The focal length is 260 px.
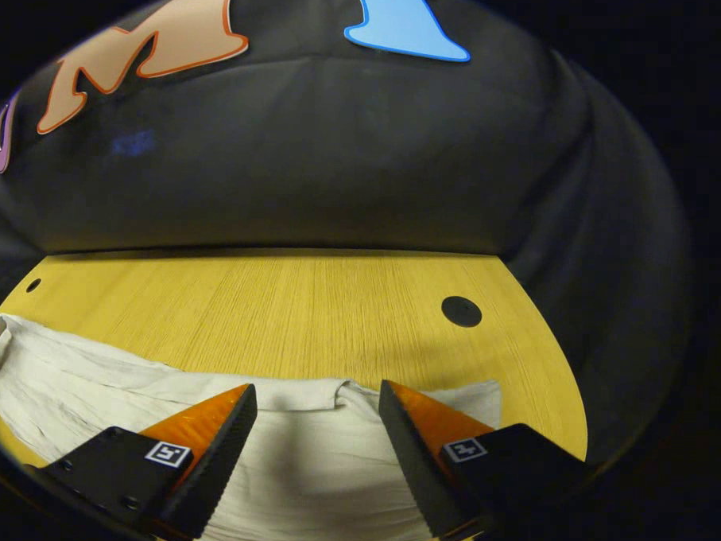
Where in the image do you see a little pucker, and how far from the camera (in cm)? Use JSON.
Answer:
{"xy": [354, 392], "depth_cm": 20.1}

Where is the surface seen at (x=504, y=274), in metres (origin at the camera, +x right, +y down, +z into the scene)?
(0.253, 0.003, 0.396)

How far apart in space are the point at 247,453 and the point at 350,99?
408 mm

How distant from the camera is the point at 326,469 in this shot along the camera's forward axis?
0.451ft

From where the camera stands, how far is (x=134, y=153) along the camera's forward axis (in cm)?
20.8

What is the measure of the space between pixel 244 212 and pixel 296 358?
228 millimetres

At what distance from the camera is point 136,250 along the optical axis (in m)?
0.336

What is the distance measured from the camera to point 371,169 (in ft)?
0.975

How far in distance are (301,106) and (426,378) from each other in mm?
355

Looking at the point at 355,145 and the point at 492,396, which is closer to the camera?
the point at 492,396

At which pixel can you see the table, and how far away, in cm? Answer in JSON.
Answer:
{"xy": [299, 309], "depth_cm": 29.3}

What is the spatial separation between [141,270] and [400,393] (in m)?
0.447

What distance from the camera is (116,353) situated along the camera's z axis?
0.581 ft

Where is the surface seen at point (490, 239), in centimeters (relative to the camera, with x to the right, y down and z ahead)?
(22.8, -6.2, 40.4)

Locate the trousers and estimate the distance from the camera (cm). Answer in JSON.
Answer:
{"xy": [124, 388], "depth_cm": 13.9}

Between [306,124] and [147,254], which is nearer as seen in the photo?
[306,124]

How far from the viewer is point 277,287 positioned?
32.3 centimetres

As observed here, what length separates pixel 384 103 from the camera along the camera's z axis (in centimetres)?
24.0

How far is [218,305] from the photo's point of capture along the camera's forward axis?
28.3cm

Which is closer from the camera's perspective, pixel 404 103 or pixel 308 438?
pixel 308 438
